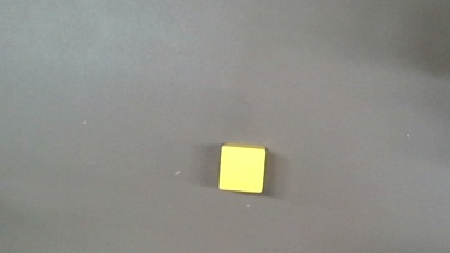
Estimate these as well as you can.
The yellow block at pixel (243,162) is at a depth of 530 millimeters.
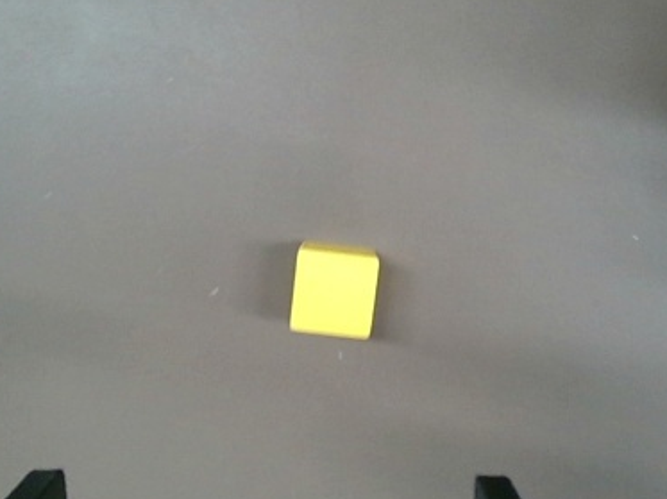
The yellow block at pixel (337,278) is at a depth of 424 millimeters.
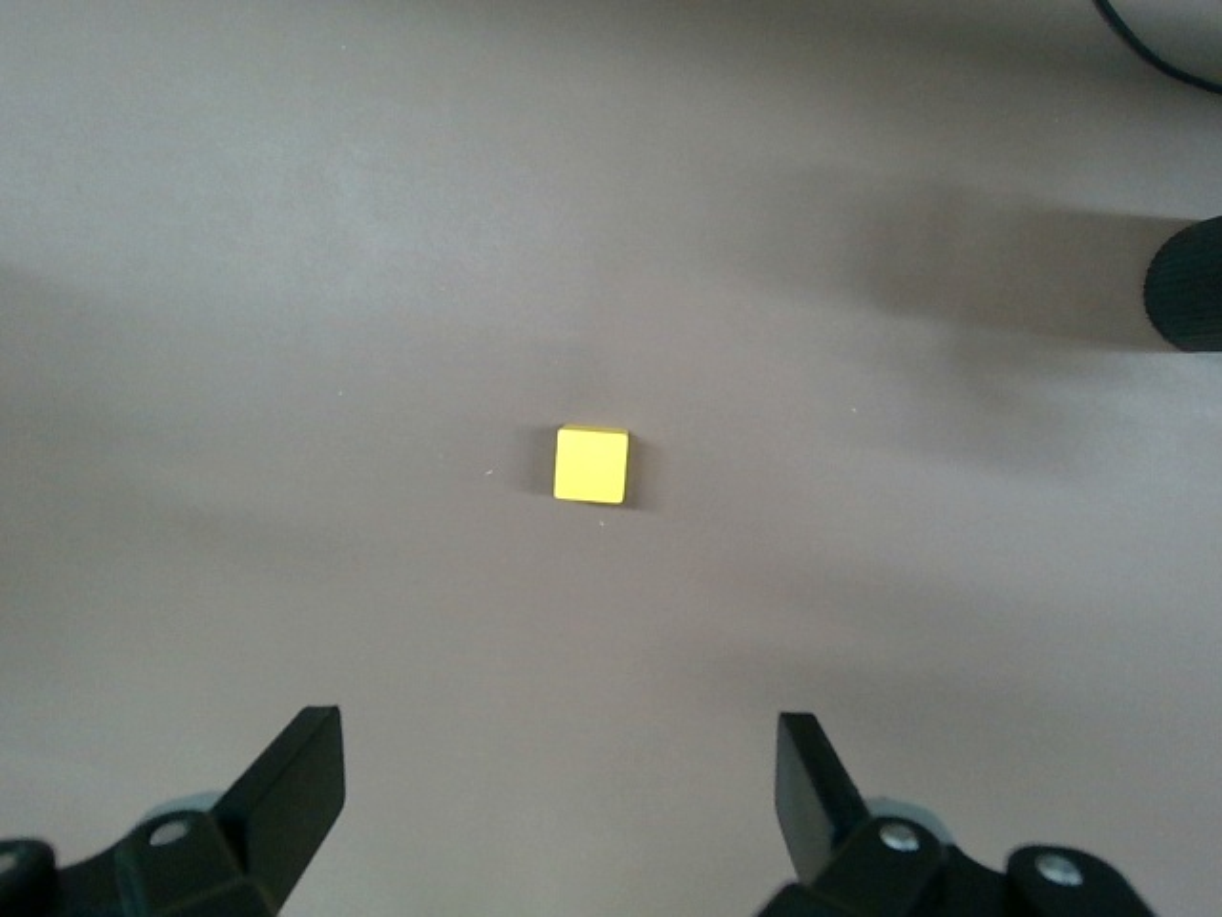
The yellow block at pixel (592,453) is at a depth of 528 millimeters.
